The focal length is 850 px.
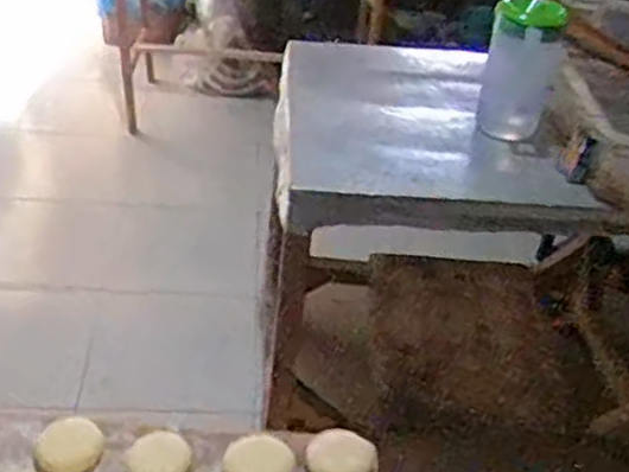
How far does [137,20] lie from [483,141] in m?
1.55

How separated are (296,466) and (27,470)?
0.19m

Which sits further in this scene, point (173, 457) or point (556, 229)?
point (556, 229)

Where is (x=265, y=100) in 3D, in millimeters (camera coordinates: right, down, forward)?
(-164, -453, 2834)

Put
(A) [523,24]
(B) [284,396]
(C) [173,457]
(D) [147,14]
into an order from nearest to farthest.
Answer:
(C) [173,457], (A) [523,24], (B) [284,396], (D) [147,14]

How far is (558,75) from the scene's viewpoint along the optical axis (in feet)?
5.36

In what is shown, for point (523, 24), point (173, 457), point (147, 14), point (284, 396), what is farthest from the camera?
point (147, 14)

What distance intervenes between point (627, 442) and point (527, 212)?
2.257 ft

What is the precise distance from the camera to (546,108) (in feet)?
5.35

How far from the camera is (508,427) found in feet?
6.22

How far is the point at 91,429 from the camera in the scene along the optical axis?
0.63 m

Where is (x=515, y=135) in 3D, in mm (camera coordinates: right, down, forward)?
(389, -194, 1640)

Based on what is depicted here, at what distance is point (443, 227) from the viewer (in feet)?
4.94

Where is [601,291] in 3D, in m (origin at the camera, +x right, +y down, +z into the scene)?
(0.608, 0.117, 1.791)

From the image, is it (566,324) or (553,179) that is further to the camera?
(566,324)

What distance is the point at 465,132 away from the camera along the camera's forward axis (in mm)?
1644

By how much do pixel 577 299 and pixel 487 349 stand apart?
0.714 ft

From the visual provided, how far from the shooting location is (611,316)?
1.84 m

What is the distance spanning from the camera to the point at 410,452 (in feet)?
6.22

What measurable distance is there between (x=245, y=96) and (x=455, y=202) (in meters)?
1.51

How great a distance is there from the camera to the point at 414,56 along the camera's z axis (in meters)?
1.94

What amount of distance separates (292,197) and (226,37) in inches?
60.36

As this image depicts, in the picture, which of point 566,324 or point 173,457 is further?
point 566,324
